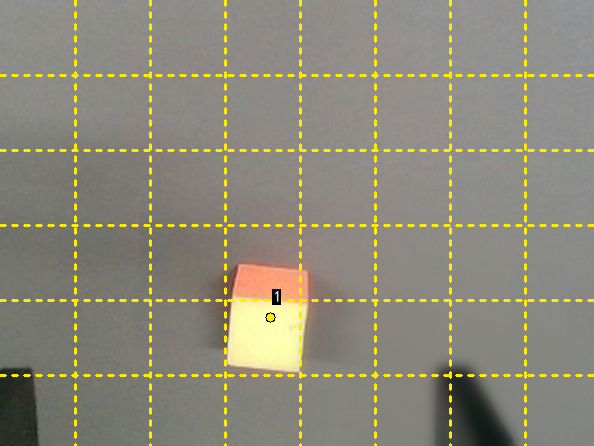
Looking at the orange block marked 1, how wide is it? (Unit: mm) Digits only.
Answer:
60
